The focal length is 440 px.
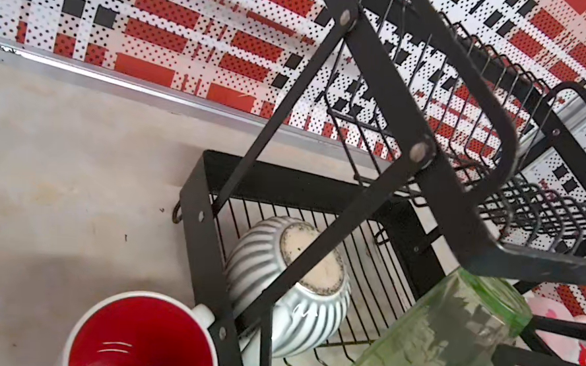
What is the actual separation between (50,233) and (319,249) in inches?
8.66

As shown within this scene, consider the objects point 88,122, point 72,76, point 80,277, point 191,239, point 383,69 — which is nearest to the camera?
point 383,69

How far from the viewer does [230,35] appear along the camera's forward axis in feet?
1.78

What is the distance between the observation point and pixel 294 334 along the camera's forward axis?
309 mm

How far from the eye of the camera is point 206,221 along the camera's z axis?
34.6cm

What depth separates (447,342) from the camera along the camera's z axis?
31.7cm

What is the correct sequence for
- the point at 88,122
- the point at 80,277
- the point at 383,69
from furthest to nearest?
the point at 88,122, the point at 80,277, the point at 383,69

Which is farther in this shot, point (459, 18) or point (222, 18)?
point (459, 18)

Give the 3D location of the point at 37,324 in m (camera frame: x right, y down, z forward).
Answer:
(-0.172, 0.090, 0.293)

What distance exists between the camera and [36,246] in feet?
1.07

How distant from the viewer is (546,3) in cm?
61.8

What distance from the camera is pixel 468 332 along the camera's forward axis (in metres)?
0.31

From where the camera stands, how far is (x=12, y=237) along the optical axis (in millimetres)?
320

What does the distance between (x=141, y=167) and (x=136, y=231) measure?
71 mm

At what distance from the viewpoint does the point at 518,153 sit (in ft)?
0.56

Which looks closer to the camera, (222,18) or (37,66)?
(37,66)

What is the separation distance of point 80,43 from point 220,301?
0.34m

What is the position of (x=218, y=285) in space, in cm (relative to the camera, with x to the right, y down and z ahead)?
(-5.3, 7.0, 31.6)

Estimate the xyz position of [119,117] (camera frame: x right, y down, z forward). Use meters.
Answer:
(-0.173, -0.059, 0.451)

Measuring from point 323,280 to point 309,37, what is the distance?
346 mm

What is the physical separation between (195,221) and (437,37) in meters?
0.24

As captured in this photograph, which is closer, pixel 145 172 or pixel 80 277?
pixel 80 277

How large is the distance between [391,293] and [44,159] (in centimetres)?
37.4
